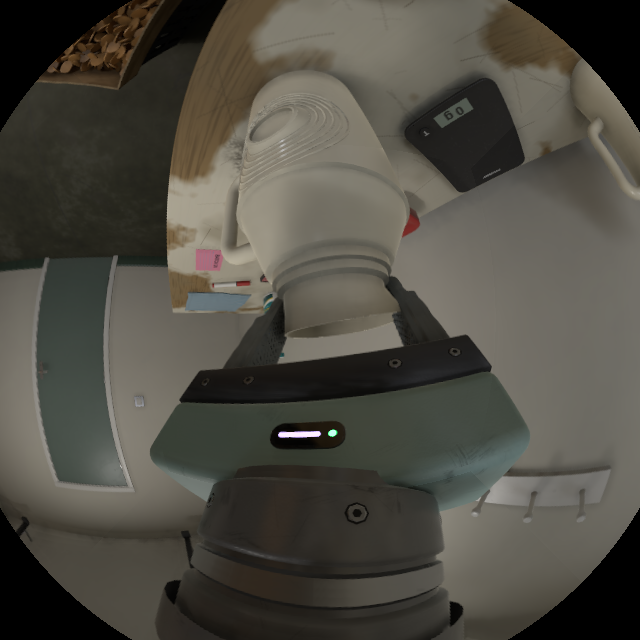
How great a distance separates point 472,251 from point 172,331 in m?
1.98

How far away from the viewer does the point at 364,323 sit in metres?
0.18

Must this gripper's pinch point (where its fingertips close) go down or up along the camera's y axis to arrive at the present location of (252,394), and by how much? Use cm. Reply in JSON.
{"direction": "down", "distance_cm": 4.2}

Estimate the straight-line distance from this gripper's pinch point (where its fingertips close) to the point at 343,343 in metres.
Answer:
0.61

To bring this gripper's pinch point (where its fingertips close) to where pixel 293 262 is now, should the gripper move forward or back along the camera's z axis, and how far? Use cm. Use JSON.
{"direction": "back", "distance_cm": 6.4}

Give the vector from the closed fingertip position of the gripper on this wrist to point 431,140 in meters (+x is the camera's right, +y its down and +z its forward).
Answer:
(0.149, -0.245, 0.039)

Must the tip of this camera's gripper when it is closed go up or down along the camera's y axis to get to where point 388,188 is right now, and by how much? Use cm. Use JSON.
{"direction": "up", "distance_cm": 6.1}

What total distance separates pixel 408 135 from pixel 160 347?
197.2cm

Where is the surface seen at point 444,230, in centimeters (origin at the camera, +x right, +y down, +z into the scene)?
(30.6, -22.0, 46.1)

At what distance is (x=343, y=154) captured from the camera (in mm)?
101

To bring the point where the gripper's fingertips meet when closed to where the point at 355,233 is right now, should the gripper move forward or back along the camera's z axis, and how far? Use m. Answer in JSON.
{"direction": "back", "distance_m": 0.072}

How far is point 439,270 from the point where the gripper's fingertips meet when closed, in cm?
42.0

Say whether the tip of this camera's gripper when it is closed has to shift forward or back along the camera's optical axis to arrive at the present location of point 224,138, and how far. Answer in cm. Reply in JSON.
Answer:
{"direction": "forward", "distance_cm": 2.8}

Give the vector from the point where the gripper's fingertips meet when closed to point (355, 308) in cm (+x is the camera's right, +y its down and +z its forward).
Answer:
(0.4, 1.2, -7.0)

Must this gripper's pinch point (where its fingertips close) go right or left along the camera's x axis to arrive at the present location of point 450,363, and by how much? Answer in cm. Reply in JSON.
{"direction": "right", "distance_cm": 2.6}

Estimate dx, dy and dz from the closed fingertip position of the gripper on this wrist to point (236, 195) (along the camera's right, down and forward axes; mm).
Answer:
(-109, -125, 32)

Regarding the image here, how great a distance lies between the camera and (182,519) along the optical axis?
1140 mm

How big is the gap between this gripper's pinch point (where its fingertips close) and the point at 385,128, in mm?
269

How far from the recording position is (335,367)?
0.07m

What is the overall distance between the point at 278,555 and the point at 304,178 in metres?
0.14
